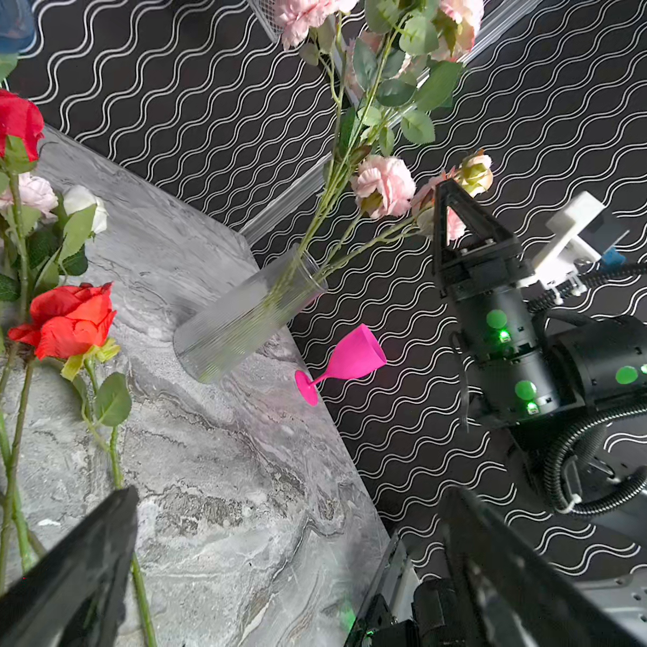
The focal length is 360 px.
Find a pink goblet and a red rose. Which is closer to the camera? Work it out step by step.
Pink goblet: pixel (357, 358), depth ≈ 68.4 cm
Red rose: pixel (73, 315), depth ≈ 27.7 cm
Depths: 27.7 < 68.4
Closer to the camera: red rose
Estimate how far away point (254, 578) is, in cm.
37.6
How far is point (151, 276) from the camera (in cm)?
51.2
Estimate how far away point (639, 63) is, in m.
0.642
